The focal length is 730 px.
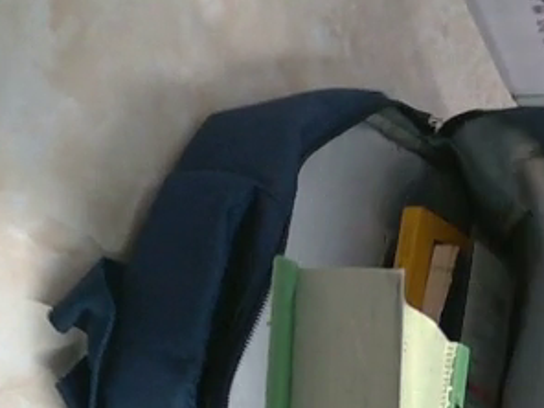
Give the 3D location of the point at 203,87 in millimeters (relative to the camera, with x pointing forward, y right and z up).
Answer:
(336, -30, 51)

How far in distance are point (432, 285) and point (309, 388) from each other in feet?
1.098

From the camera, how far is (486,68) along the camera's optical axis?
2.311 ft

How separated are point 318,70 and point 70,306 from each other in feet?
0.719

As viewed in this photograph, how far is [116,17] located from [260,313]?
0.125 m

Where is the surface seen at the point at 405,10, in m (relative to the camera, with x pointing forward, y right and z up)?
(0.525, 0.095, 0.136)

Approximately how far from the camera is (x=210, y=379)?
26.1 centimetres

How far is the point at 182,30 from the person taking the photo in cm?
32.2

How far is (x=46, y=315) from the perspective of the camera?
26.4 centimetres

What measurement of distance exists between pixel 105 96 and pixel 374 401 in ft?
0.795

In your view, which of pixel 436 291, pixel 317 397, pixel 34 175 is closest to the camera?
pixel 317 397

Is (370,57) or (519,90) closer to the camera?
(370,57)

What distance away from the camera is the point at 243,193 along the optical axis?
27.9 cm

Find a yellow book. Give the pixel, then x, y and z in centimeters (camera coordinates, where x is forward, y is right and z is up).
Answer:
[423,238], at (38.6, 8.2, -1.9)

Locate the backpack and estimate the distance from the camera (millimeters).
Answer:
(166, 339), 257 millimeters

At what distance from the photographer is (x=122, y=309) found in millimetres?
269

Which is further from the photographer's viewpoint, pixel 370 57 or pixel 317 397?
pixel 370 57

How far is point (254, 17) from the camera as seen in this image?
36.8cm

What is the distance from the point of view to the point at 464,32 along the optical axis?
642 millimetres
